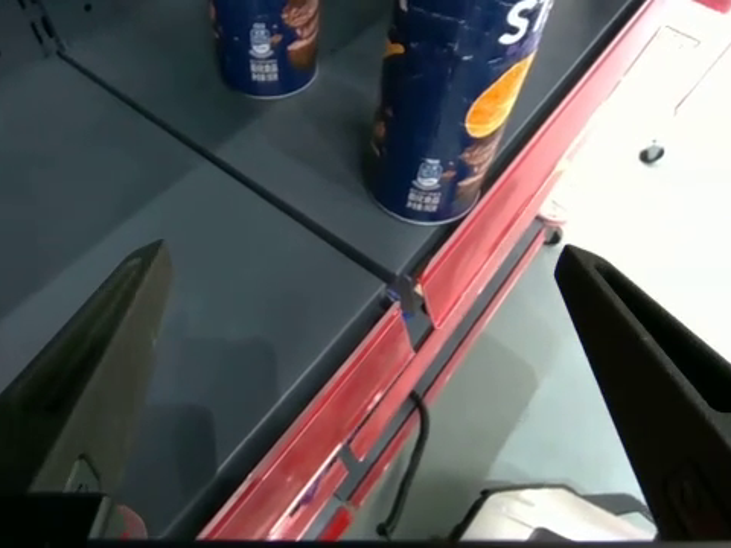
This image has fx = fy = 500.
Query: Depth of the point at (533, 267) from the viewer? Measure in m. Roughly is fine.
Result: 1.48
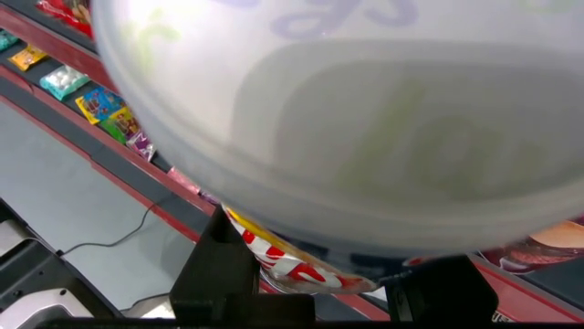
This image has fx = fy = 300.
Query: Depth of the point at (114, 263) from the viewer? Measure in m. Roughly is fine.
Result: 1.20
